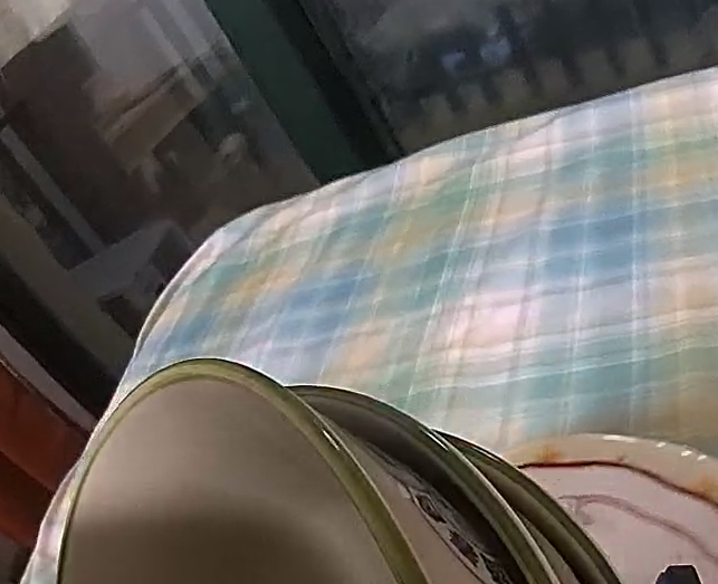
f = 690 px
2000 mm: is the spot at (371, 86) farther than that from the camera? No
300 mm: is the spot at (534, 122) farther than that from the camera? Yes
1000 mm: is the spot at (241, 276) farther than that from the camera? No
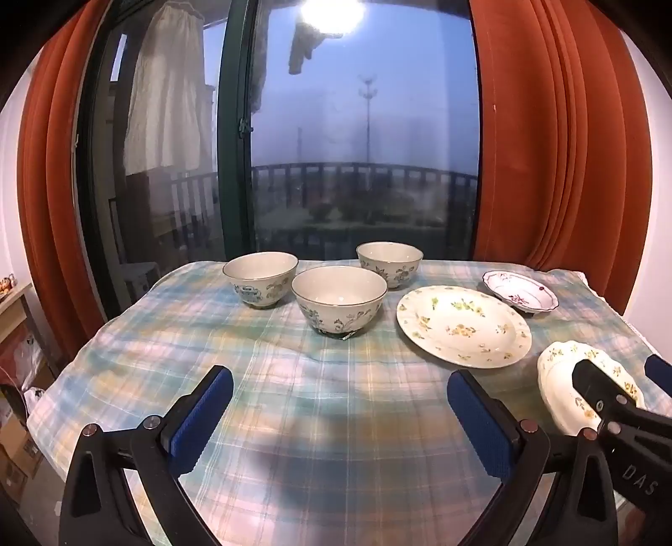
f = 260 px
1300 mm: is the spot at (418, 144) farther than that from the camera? No
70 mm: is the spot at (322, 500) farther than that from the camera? Yes
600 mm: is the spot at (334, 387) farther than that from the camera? No
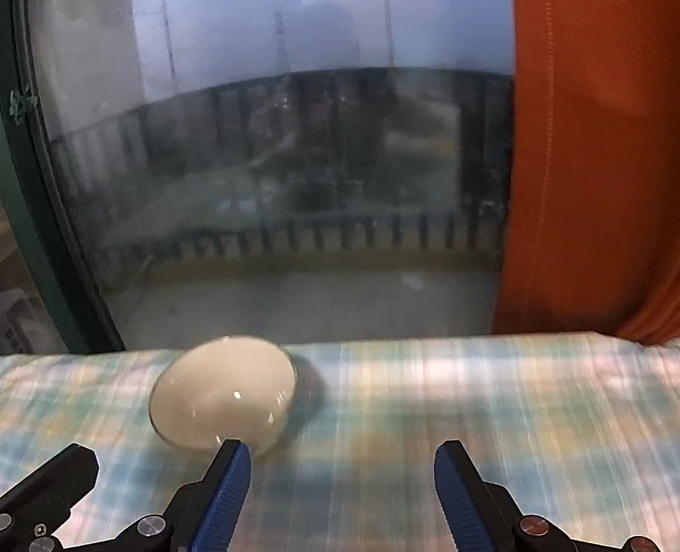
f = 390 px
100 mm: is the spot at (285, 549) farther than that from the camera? Yes
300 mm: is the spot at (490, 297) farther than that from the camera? Yes
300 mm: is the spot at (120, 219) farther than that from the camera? Yes
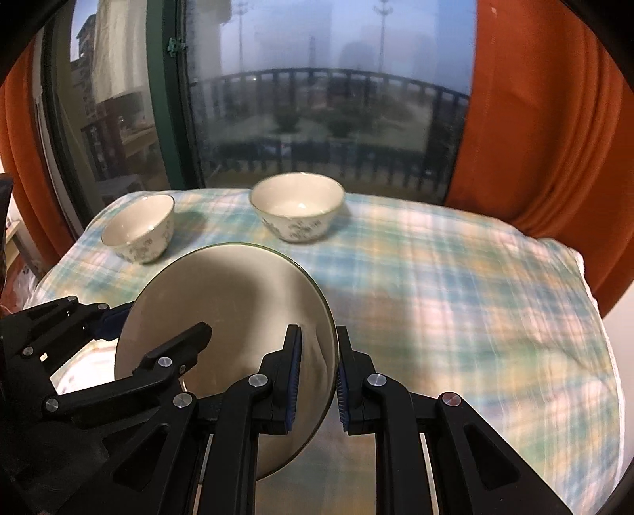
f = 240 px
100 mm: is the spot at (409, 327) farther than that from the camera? Yes
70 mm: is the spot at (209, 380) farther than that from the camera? Yes
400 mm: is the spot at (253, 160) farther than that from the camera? Yes
